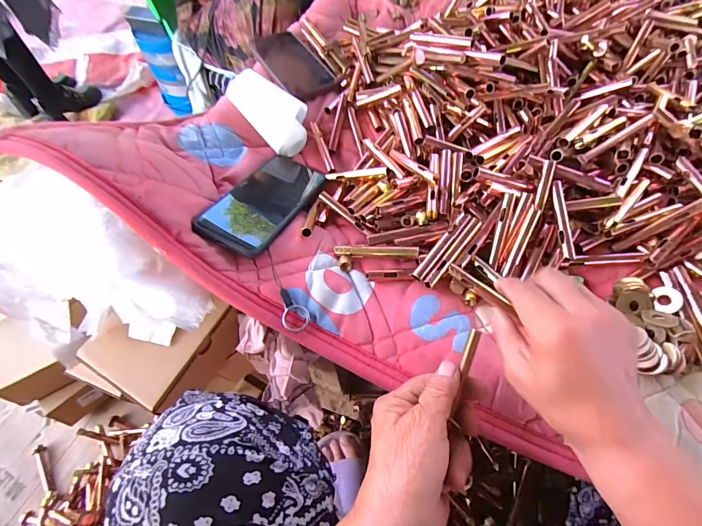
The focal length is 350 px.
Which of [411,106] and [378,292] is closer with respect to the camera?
[378,292]

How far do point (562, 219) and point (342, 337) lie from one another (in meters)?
0.237

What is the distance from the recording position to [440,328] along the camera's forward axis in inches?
12.50

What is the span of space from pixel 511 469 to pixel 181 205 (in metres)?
0.604

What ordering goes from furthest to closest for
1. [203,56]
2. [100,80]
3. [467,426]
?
[100,80] > [203,56] > [467,426]

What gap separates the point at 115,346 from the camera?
1.417 feet

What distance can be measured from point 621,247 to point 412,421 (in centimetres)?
28.6

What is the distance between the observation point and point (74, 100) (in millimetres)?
1361

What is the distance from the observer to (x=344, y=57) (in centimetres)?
54.1

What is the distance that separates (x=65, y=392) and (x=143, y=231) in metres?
0.573

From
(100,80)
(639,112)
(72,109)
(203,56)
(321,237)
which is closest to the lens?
(321,237)

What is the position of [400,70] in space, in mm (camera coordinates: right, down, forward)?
(65, -253, 469)

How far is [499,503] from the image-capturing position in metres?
0.529

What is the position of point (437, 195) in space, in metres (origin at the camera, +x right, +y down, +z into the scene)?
(0.088, -0.069, 0.363)

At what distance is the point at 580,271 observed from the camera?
1.132 feet

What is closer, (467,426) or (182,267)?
(467,426)

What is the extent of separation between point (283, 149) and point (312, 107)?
8.7 cm

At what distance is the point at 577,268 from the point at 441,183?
6.21 inches

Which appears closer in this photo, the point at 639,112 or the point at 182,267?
the point at 182,267

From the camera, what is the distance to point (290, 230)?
14.60 inches

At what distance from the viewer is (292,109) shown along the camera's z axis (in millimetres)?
440

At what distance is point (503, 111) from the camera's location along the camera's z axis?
43.3cm

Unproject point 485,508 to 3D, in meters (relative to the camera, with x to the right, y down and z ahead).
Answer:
(0.197, 0.360, 0.511)
